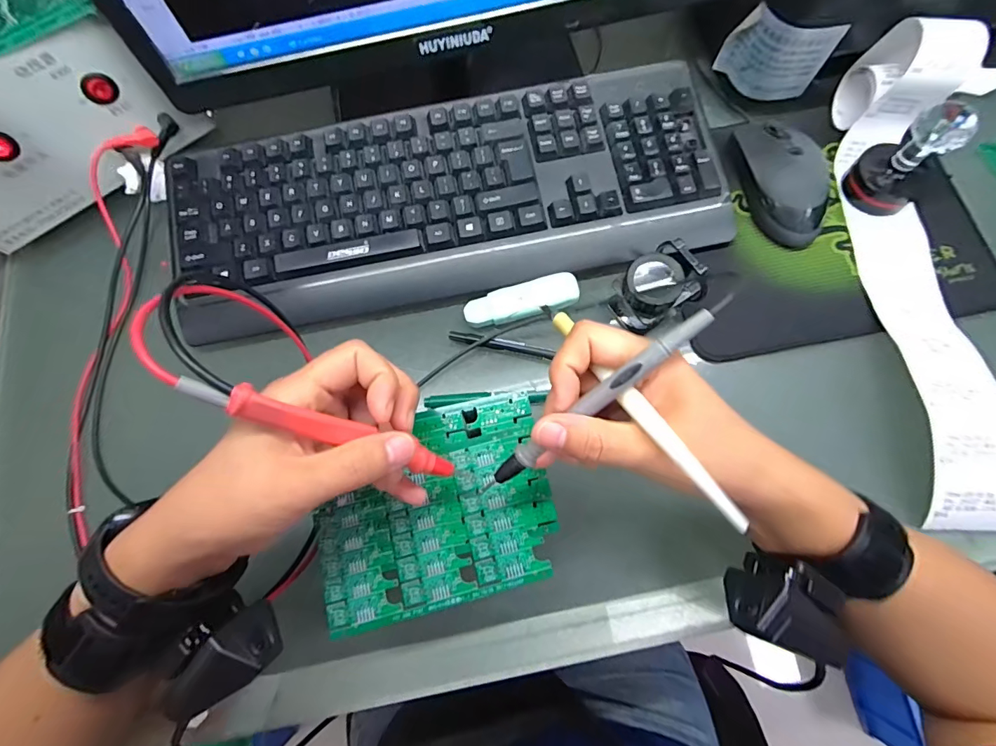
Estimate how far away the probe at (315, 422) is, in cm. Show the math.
Endpoints: (178, 380), (452, 473)
Actual size ≈ 13.6 cm
Size in the image = √((452 − 178)² + (473 − 380)²) = 289 px
Focal length ≈ 450 px
Distance from the camera = focal length × actual size / size in the image = 450 × 13.6 / 289 = 21.2 cm
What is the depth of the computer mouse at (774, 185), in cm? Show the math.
Endpoints: (780, 123), (781, 246)
Actual size ≈ 9.8 cm
Size in the image = √((781 − 780)² + (246 − 123)²) = 123 px
Distance from the camera = focal length × actual size / size in the image = 450 × 9.8 / 123 = 35.9 cm
